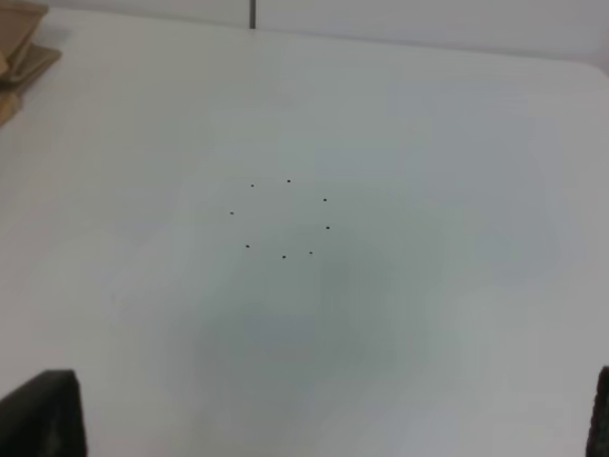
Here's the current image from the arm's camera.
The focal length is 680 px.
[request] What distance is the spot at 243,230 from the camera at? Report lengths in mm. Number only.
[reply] 516
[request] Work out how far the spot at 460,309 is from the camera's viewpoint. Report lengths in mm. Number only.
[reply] 474
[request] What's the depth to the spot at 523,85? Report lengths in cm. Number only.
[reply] 66.7
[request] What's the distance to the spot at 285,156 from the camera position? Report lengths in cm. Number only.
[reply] 57.7
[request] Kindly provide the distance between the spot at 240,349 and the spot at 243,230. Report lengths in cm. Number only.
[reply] 10.7
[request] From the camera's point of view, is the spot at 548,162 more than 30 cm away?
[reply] Yes.
